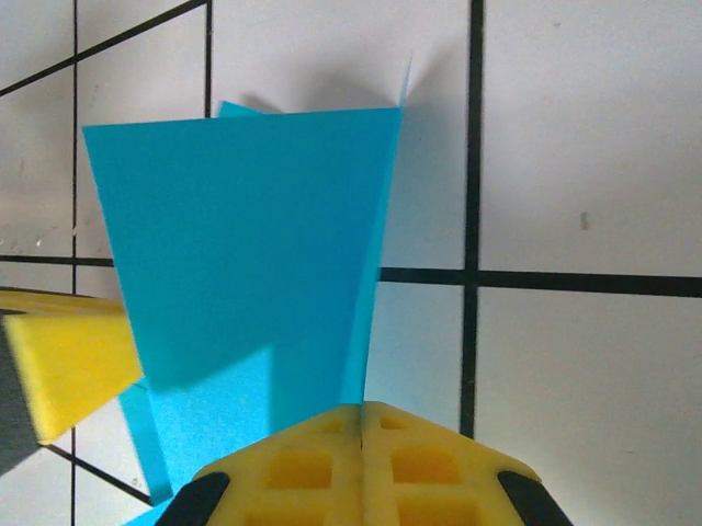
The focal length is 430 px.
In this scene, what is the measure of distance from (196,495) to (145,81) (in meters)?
0.176

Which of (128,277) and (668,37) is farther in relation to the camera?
(128,277)

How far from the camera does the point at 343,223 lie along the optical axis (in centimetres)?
11.5

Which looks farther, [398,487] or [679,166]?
[679,166]

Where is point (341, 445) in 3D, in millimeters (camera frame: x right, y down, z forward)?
(-1, 30, 72)

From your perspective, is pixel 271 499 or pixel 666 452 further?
pixel 666 452

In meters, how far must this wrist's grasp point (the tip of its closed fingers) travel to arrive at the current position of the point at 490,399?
0.034

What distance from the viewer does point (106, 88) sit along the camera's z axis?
19.7cm

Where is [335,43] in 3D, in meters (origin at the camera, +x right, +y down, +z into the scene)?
(-0.005, -0.067, 0.129)

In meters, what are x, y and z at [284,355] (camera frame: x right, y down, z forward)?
(-0.018, 0.024, 0.118)

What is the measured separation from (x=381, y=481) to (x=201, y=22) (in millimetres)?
169

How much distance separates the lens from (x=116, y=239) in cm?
12.0

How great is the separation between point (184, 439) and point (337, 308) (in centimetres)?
6.0

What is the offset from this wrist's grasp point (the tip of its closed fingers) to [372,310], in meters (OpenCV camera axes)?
(0.004, -0.023, 0.025)

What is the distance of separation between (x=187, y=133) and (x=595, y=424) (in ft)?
0.399

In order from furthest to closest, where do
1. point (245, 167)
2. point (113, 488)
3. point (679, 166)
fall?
1. point (113, 488)
2. point (245, 167)
3. point (679, 166)

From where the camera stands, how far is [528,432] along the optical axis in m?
0.100

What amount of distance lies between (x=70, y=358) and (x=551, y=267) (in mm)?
124

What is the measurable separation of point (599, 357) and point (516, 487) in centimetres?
4.7

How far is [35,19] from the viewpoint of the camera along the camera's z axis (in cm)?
23.5

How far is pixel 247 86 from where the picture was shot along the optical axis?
5.83 inches

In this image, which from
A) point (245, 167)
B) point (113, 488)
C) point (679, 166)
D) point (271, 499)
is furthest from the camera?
point (113, 488)

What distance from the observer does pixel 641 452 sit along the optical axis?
3.48 inches

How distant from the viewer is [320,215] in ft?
0.376

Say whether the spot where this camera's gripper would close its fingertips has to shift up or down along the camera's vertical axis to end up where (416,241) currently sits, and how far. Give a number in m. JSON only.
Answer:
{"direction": "up", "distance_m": 0.041}

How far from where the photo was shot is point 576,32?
0.094 m

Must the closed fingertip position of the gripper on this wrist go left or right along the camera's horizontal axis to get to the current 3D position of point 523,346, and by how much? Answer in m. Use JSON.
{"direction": "right", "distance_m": 0.038}
